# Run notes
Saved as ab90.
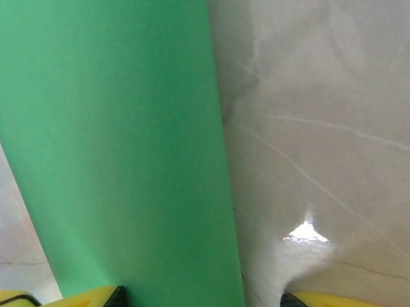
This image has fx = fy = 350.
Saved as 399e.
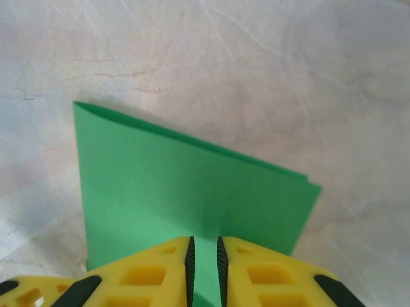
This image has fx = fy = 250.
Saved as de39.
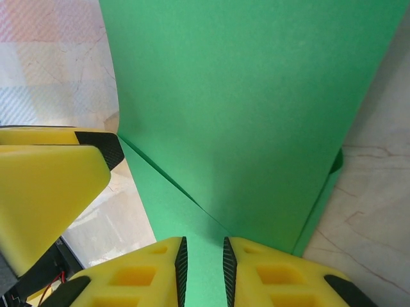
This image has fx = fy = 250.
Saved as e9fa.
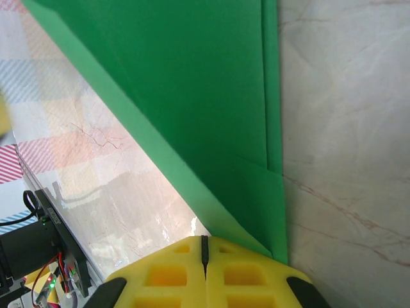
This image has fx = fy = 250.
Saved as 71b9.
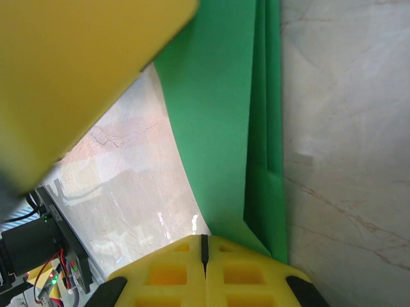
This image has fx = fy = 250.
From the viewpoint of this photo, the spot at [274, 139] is 61 mm away.
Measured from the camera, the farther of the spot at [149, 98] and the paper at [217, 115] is the spot at [149, 98].
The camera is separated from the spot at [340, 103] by 49 mm.
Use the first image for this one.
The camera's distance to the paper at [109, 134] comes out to 83 mm.
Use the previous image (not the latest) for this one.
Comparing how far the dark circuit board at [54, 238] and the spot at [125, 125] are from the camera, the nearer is the spot at [125, 125].
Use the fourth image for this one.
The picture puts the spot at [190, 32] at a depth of 66 mm.
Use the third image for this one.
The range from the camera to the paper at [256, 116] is 69 mm.
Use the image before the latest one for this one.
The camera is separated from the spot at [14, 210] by 593 mm.
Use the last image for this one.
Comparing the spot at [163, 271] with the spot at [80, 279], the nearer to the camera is the spot at [163, 271].
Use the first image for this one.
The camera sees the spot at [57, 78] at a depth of 87 mm.
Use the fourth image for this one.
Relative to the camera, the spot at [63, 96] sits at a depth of 185 mm.
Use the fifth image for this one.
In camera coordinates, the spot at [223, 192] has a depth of 77 mm.
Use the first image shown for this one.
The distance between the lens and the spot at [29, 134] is 103 mm.
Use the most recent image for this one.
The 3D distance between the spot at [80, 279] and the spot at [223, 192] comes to 318 mm.
